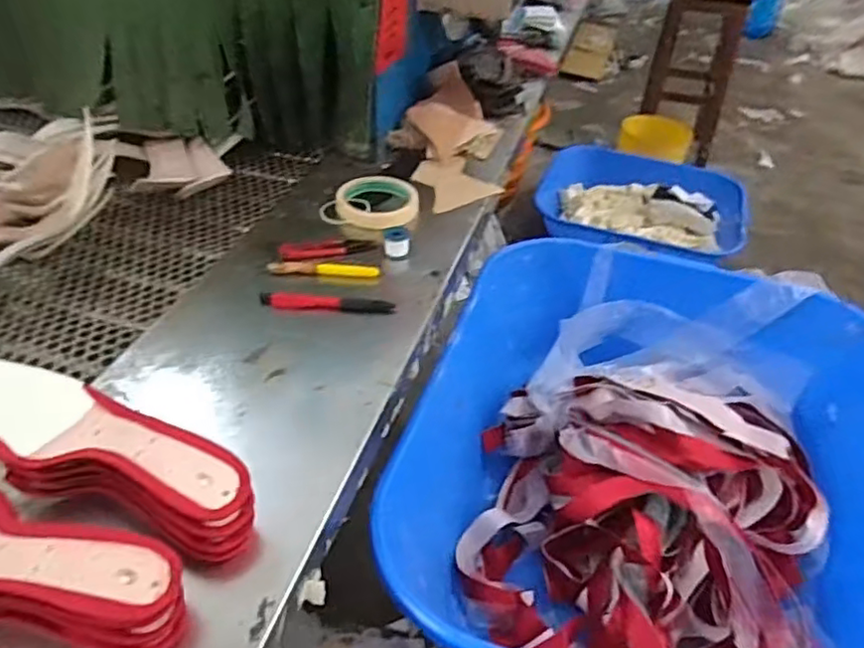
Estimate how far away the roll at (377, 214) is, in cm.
77.7
